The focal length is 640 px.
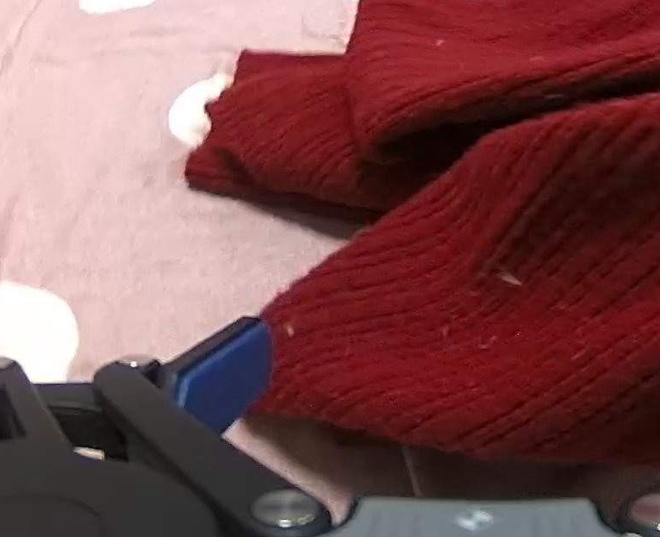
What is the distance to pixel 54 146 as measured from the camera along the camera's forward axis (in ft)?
1.21

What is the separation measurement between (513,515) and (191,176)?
0.31 metres

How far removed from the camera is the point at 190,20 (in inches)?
17.85

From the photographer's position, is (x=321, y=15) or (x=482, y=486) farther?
(x=321, y=15)

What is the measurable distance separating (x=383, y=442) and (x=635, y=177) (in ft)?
0.49

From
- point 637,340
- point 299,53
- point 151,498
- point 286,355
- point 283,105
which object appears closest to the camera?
point 151,498

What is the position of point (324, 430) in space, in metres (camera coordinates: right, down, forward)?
(-0.004, 0.068, 0.267)

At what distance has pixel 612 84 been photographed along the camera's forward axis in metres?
0.21

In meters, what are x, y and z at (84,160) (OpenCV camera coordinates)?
(-0.147, -0.058, 0.361)

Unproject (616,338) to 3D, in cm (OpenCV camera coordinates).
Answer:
(8.0, 2.1, 17.0)

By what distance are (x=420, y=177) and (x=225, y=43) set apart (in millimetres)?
217

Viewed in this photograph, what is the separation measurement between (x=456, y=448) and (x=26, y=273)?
23.5 centimetres

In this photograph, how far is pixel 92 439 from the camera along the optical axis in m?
0.10

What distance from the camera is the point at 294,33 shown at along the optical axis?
44.4 centimetres

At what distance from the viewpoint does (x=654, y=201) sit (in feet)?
0.55

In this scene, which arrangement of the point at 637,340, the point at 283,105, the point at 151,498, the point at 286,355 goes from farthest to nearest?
1. the point at 283,105
2. the point at 286,355
3. the point at 637,340
4. the point at 151,498

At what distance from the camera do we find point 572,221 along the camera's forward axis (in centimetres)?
18.3

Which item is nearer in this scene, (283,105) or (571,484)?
(571,484)

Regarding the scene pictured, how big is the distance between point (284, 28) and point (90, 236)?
21.7 cm

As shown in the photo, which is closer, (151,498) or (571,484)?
(151,498)

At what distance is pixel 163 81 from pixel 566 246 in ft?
1.01

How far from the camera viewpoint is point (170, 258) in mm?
323

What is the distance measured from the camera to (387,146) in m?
0.28
